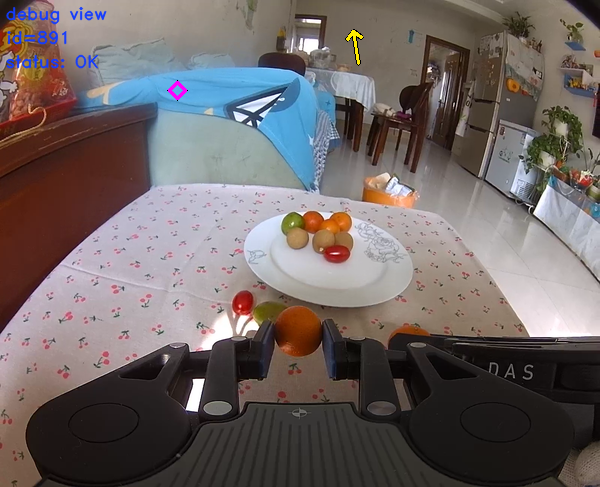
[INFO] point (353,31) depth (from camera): 336 centimetres.
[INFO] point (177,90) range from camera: 41 centimetres.
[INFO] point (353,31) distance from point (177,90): 461 centimetres.
